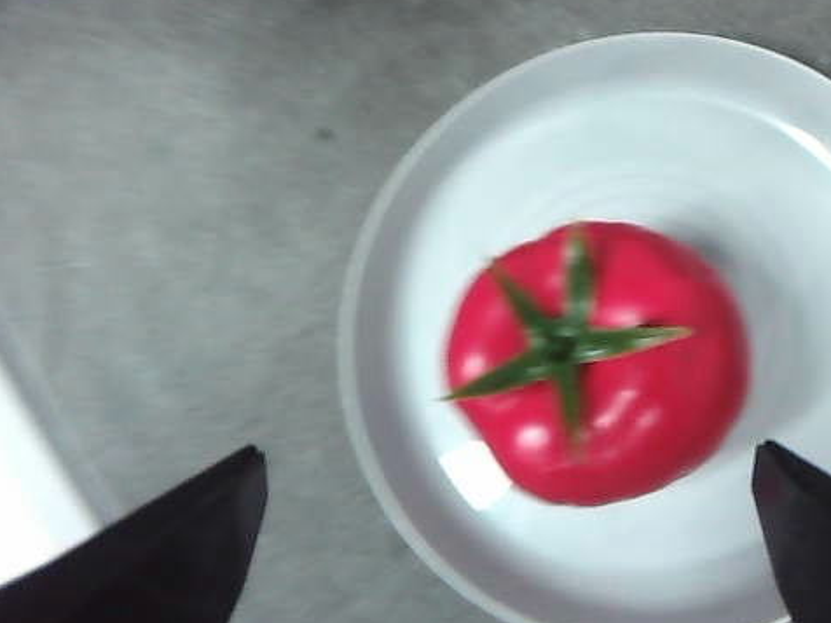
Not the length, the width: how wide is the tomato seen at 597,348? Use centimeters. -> 7.3
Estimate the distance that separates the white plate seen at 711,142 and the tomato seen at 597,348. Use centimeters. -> 10.1
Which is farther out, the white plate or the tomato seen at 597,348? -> white plate
